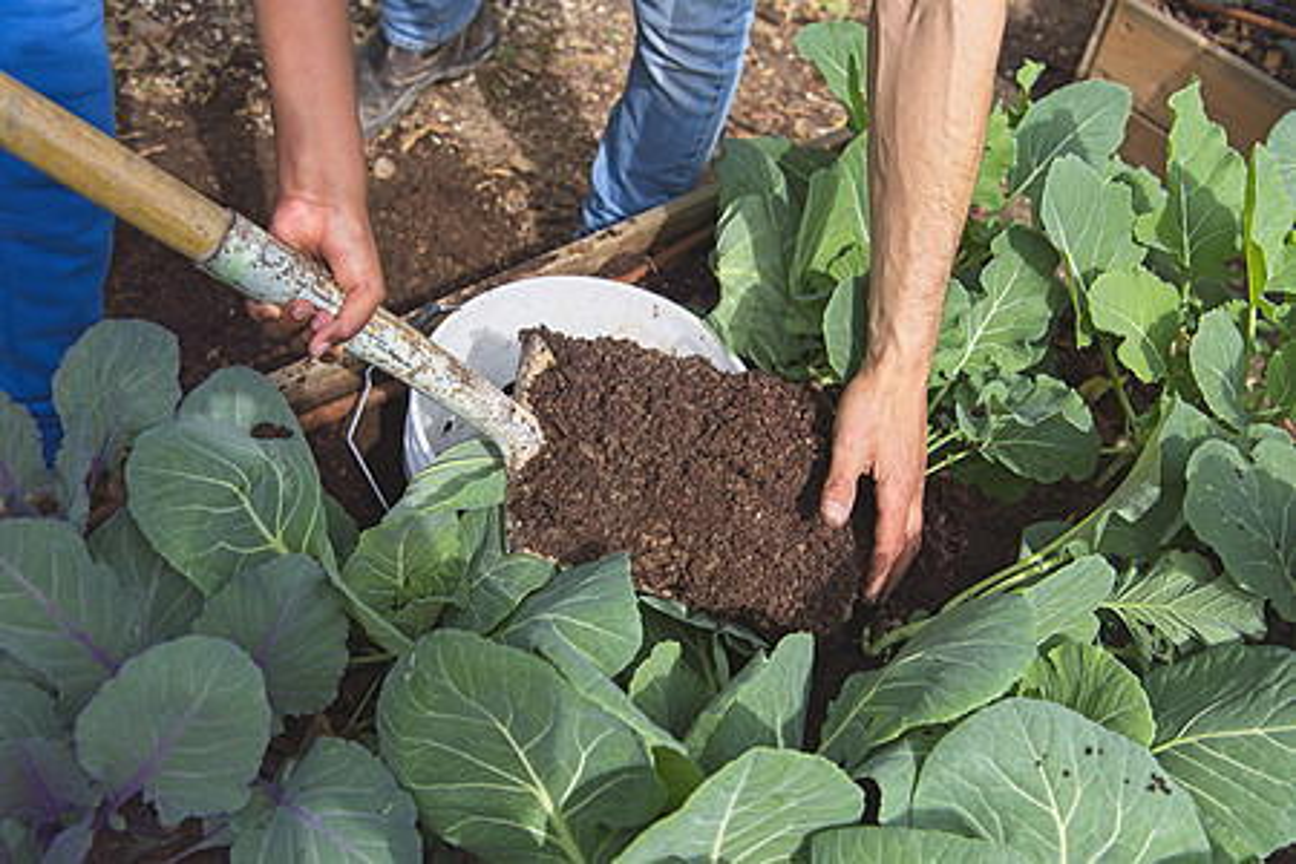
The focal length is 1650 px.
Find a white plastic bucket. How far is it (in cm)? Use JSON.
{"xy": [560, 315], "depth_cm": 139.6}
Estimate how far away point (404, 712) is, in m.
1.010
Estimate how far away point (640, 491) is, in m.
1.230
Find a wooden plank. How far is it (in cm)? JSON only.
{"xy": [551, 263], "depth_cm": 147.3}
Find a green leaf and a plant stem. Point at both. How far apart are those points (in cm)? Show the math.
Green leaf: pixel (931, 678), depth: about 105.9 cm
Plant stem: pixel (995, 583), depth: about 127.9 cm
Gap in the image plane: about 9.6 cm
Depth gap = 127.9 - 105.9 = 22.0 cm
Distance = sqrt(gap in the image plane^2 + depth gap^2) = sqrt(9.6^2 + 22.0^2) = 24.0 cm
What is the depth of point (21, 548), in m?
1.012
